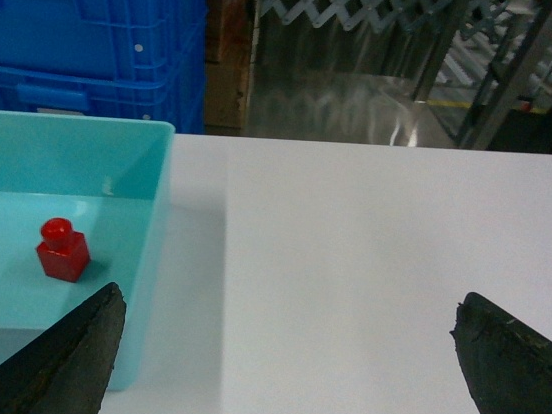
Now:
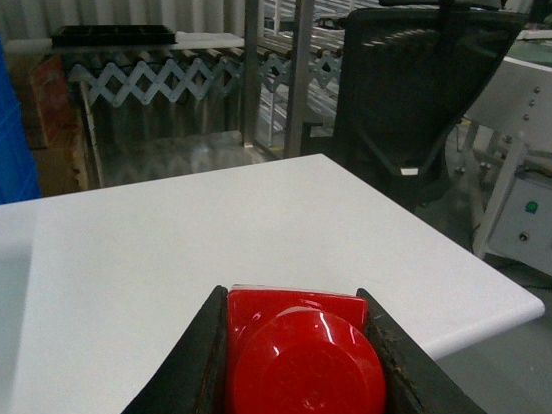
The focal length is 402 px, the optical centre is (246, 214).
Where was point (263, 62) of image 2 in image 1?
[470, 1]
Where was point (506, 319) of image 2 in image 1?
out of view
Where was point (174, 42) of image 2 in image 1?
out of view
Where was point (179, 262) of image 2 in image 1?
[392, 271]
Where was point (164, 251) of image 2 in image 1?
[372, 249]
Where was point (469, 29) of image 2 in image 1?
out of view
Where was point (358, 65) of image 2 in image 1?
out of view
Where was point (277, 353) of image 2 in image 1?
moved
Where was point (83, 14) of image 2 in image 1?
out of view
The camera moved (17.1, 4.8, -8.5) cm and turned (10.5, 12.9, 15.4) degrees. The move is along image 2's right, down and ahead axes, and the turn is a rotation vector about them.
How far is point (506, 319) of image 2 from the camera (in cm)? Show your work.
Same point in image 1: out of view, so can't triangulate
Depth ≈ 46.2 cm
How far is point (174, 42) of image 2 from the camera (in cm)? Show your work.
Same point in image 1: out of view, so can't triangulate
Depth ≈ 163.9 cm
